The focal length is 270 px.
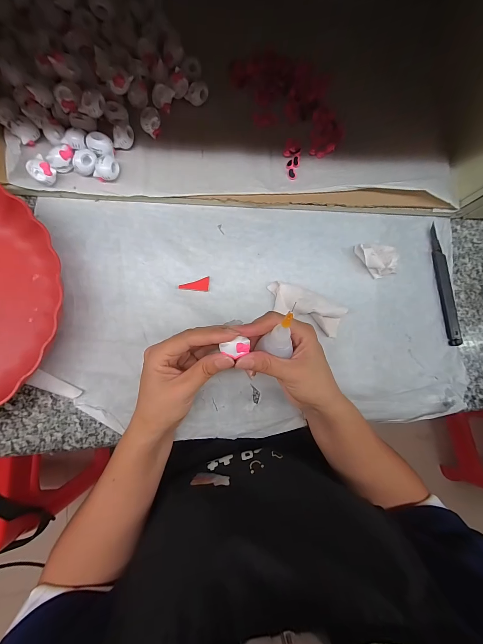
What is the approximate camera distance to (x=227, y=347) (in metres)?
0.223

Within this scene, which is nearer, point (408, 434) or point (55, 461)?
point (55, 461)

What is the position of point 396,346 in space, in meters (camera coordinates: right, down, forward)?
(0.190, 0.030, 0.331)

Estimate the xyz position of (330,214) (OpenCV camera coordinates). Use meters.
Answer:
(0.115, -0.140, 0.349)

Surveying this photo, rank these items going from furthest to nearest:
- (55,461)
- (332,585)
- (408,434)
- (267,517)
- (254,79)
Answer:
1. (408,434)
2. (55,461)
3. (254,79)
4. (267,517)
5. (332,585)

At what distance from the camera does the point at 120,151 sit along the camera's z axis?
30.0cm

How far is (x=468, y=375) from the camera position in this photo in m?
0.352

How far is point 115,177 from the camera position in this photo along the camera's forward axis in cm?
28.8

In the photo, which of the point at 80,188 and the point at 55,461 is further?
the point at 55,461

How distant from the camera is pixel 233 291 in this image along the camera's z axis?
1.029 ft

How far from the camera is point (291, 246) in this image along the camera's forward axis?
1.079 ft

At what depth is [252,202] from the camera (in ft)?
1.036

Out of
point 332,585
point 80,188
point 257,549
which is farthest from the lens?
point 80,188

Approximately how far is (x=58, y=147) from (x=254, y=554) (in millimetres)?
411

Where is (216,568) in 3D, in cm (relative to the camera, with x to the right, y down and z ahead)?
(-1.9, 17.7, 19.3)

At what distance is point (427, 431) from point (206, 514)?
1300 mm

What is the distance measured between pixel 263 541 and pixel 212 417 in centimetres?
11.9

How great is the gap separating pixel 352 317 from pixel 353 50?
41.4 centimetres

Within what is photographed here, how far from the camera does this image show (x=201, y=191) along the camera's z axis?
0.305m

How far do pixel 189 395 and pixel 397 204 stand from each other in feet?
1.112

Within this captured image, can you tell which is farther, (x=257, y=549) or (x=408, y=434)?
(x=408, y=434)

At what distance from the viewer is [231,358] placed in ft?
0.729
